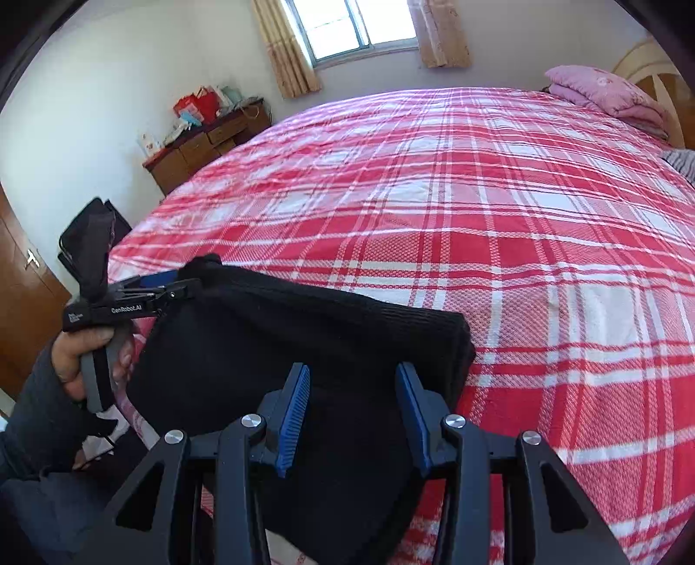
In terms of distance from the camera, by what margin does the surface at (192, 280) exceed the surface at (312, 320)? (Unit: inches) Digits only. 3.0
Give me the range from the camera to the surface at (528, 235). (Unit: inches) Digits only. 7.0
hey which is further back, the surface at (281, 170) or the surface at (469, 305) surface at (281, 170)
